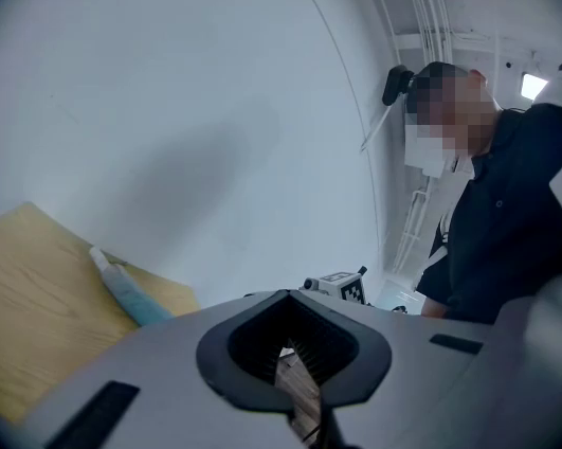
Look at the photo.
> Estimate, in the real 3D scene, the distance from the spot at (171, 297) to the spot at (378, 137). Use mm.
1933 millimeters
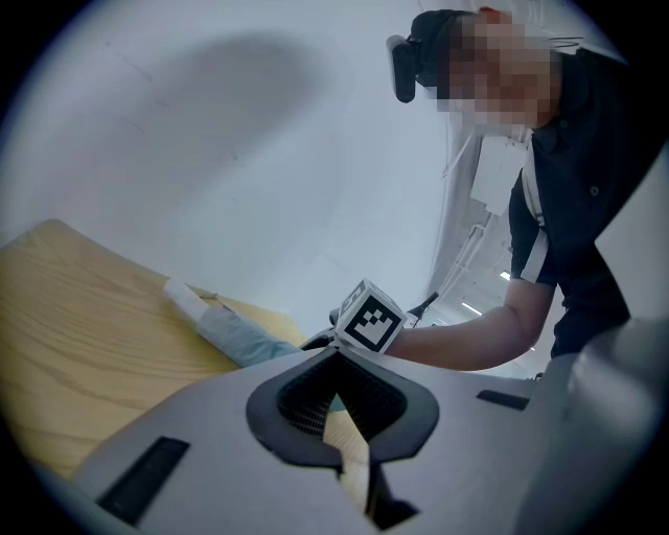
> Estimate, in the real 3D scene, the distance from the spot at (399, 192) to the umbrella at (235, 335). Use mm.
776 millimeters
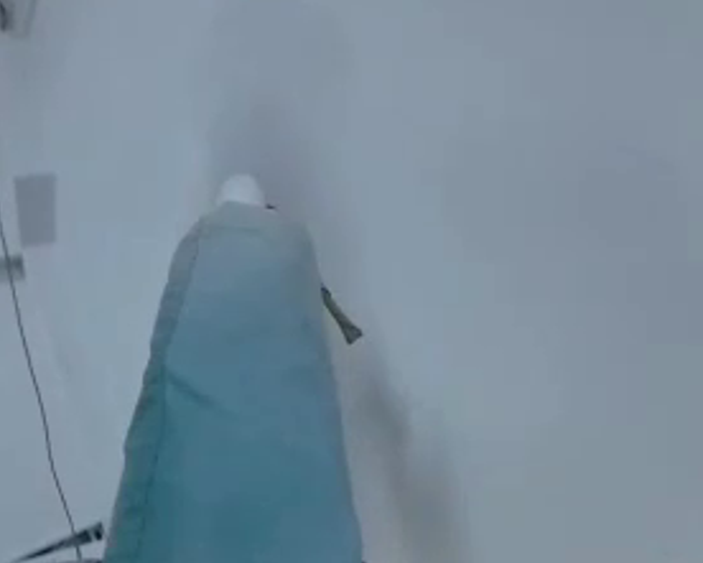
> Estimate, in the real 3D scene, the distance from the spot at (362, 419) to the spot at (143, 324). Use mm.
445 millimeters
